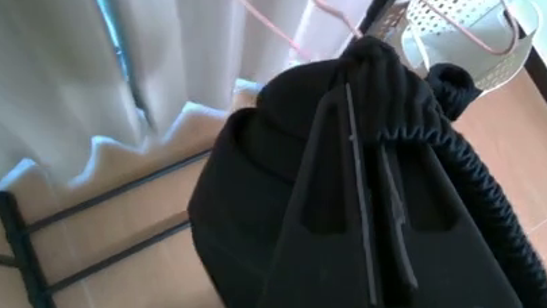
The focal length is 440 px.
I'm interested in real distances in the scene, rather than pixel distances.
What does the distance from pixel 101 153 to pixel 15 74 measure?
0.532 metres

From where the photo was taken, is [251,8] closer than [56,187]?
Yes

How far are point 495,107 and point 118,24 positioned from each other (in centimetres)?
134.7

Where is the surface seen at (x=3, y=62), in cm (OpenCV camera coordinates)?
(-44.1, -15.2, 77.5)

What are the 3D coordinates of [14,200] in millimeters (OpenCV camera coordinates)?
(-676, 119, 1265)

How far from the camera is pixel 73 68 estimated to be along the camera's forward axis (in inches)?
35.11

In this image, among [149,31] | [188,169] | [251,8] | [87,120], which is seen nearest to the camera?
[149,31]

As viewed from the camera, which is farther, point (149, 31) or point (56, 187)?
point (56, 187)

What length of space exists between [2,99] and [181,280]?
0.650 m

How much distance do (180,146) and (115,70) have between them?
0.497m

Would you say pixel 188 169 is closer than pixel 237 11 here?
No

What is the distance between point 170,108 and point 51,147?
0.296 metres

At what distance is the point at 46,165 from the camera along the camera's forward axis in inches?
45.39

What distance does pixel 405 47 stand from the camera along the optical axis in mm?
1206

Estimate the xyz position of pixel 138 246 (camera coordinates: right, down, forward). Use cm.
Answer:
(-35.8, 24.5, 126.6)

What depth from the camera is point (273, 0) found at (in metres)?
0.979

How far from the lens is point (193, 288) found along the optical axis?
1.257 meters

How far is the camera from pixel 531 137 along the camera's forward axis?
1.551 metres

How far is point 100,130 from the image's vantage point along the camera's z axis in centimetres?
122.8

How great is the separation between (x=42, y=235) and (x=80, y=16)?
751 millimetres

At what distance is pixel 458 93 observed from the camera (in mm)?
1155

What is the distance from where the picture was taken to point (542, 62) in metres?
1.567

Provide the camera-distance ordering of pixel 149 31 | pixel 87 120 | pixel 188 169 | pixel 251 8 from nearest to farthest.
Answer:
1. pixel 149 31
2. pixel 251 8
3. pixel 87 120
4. pixel 188 169
